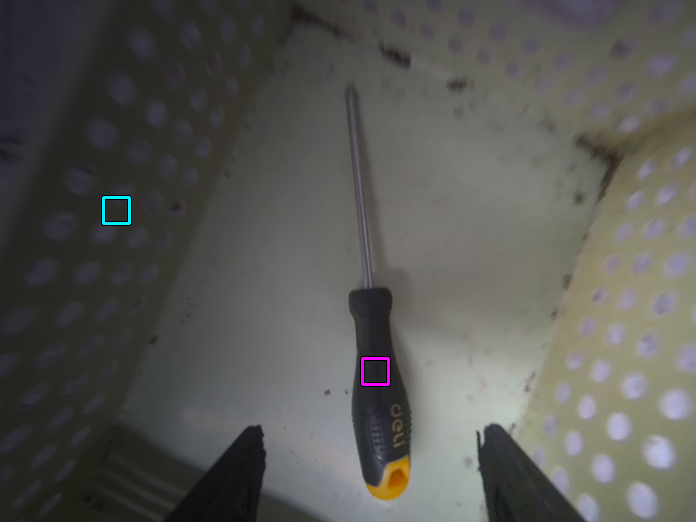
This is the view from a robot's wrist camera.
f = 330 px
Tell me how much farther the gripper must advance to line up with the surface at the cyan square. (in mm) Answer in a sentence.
Only counting the approach direction, the surface at the cyan square is forward of the fingertip plane by 52 mm.
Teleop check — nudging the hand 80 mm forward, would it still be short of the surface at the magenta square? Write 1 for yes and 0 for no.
0
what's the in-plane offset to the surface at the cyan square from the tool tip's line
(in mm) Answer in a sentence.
The gripper is lined up with the surface at the cyan square once it moves 91 mm left and 48 mm up.
